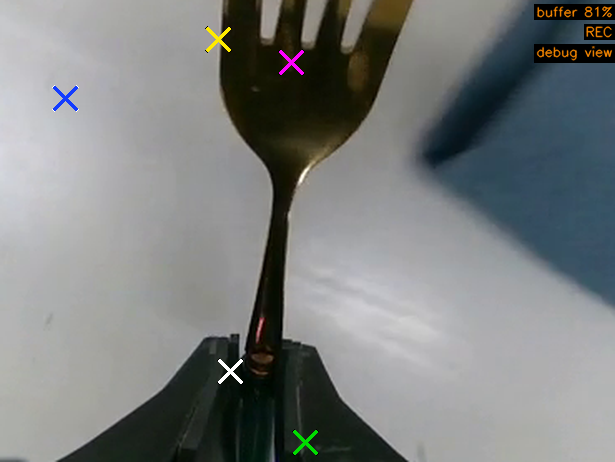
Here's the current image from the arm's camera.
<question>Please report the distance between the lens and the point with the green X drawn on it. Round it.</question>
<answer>Roughly 0.09 metres</answer>
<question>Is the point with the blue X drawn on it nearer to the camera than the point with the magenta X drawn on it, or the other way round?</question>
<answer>The point with the magenta X drawn on it</answer>
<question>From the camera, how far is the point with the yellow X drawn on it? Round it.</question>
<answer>Roughly 0.19 metres</answer>
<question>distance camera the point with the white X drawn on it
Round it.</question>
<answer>Roughly 0.13 metres</answer>
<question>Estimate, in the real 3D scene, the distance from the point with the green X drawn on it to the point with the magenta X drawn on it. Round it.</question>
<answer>Roughly 0.08 metres</answer>
